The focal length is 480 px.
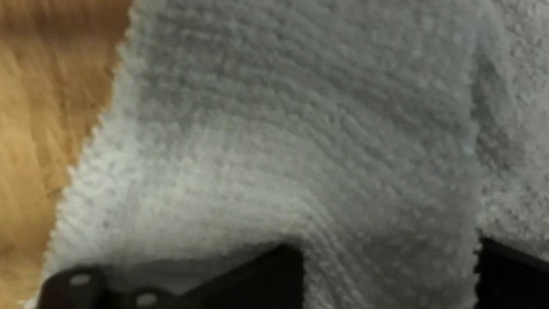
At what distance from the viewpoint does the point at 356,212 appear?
5.02 inches

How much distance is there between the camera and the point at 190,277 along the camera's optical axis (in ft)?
0.43

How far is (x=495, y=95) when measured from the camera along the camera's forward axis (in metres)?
0.13

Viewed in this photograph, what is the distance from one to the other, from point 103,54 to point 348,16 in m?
0.07

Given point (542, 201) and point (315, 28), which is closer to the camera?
point (315, 28)

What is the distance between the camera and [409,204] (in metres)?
0.12

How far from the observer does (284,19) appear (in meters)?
0.11

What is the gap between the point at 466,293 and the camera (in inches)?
5.10

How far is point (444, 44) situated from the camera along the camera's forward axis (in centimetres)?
11.6

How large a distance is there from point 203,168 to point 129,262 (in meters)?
0.03

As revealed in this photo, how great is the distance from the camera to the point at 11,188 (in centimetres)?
13.6

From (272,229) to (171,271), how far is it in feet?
0.10

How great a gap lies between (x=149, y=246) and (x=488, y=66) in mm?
100

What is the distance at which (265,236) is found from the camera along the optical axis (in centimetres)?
13.3

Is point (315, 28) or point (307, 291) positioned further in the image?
point (307, 291)

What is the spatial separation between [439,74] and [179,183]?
0.07 meters

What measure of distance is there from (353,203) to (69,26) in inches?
3.43

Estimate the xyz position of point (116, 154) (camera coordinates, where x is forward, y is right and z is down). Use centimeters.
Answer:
(12.2, -4.1, 0.0)

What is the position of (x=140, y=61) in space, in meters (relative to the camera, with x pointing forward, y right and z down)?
(0.120, -0.034, -0.023)

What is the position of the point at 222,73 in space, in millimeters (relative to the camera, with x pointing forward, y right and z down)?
(118, -13, -20)
